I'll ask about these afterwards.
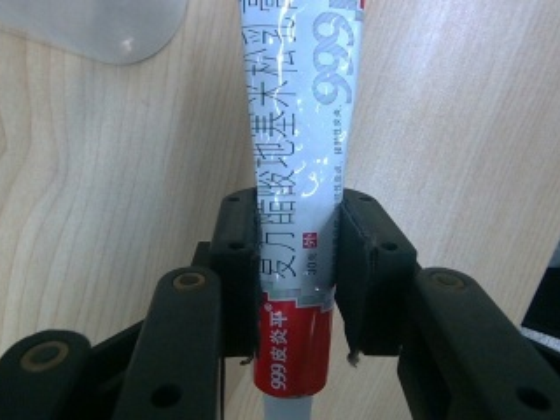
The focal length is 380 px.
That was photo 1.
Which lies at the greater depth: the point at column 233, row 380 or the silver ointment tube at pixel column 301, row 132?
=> point at column 233, row 380
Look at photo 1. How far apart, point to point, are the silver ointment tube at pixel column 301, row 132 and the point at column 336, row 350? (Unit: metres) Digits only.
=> 0.128
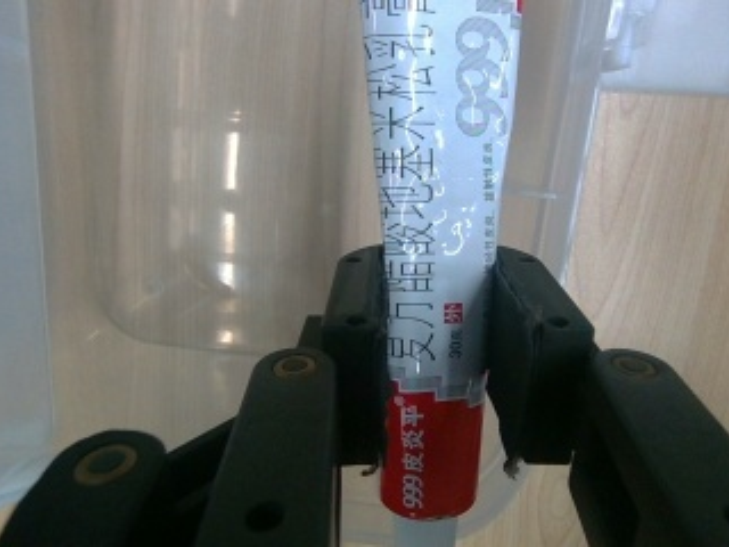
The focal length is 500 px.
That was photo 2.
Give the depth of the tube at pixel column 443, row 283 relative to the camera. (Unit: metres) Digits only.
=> 0.090
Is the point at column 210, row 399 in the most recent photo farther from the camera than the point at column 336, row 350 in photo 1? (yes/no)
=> Yes.
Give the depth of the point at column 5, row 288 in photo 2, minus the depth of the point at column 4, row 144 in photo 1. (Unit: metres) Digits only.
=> 0.082
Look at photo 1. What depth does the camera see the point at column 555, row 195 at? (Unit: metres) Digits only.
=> 0.165
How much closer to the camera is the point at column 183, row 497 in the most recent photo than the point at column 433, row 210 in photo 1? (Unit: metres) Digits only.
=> 0.100
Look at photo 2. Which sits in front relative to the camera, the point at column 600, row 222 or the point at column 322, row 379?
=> point at column 322, row 379
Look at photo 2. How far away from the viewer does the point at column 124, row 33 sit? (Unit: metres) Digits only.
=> 0.213
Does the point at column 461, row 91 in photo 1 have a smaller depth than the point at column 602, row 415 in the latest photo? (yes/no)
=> No.
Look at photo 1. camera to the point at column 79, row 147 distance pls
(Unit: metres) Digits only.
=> 0.163
